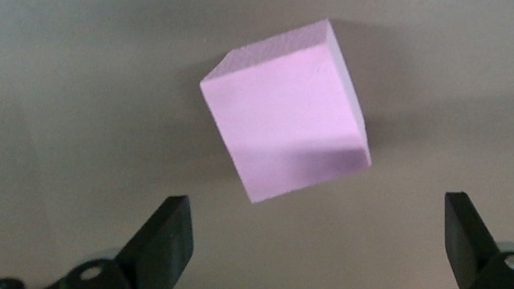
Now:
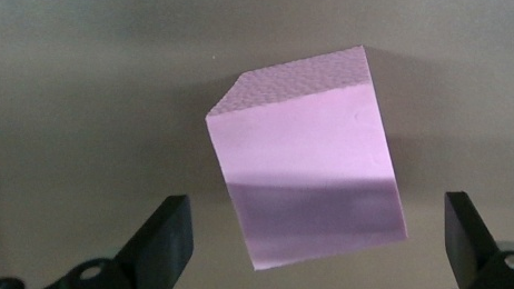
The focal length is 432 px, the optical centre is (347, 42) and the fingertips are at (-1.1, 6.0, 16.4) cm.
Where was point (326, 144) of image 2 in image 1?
[297, 96]
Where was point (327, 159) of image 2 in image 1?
[299, 109]
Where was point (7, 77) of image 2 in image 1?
[33, 73]
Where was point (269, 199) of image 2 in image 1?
[257, 145]
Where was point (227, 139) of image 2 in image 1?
[218, 99]
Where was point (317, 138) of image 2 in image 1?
[289, 92]
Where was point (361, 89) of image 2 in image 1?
[319, 49]
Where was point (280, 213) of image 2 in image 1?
[267, 156]
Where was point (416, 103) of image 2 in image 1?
[381, 65]
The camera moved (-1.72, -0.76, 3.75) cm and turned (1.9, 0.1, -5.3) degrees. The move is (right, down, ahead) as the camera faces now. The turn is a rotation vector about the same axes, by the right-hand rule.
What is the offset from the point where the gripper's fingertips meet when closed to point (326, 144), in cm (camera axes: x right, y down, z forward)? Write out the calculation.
Match in image 1: (297, 96)
Lens distortion: small
With the camera's turn undone = (297, 96) rotated by (-1.9, -0.1, 5.3) degrees = (291, 106)
Shift in y = 106 - 144 = -38 px
Pixels from centre = 106 - 42 = 64 px
Depth = (focal length * move down - pixels from centre * move ahead) / shift = (432 * (-0.76) - 64 * 3.75) / (-38) = (-328.32 - 240) / (-38) = -568.32 / (-38) = 15.0 cm
Right of the camera = (x - centre x) * depth / focal length = (326 - 347) * 15.0 / 432 = -0.7 cm
Down from the camera = (y - centre y) * depth / focal length = (144 - 42) * 15.0 / 432 = 3.5 cm
Offset = (right, down, depth) - fingertips = (-0.7, 3.5, 15.0) - (-1.1, 6.0, 16.4) = (0.4, -2.5, -1.4) cm
Would closing now pinch that exact spot? no
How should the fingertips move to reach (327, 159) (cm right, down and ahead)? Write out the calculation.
Match in image 1: (299, 109)
Lens distortion: small
With the camera's turn undone = (299, 109) rotated by (-1.9, -0.1, 5.3) degrees = (291, 119)
Shift in y = 119 - 159 = -40 px
Pixels from centre = 119 - 42 = 77 px
Depth = (focal length * move down - pixels from centre * move ahead) / shift = (432 * (-0.76) - 77 * 3.75) / (-40) = (-328.32 - 288.75) / (-40) = -617.07 / (-40) = 15.4 cm
Right of the camera = (x - centre x) * depth / focal length = (327 - 347) * 15.4 / 432 = -0.7 cm
Down from the camera = (y - centre y) * depth / focal length = (159 - 42) * 15.4 / 432 = 4.2 cm
Offset = (right, down, depth) - fingertips = (-0.7, 4.2, 15.4) - (-1.1, 6.0, 16.4) = (0.4, -1.8, -1.0) cm
Would closing now pinch that exact spot? no
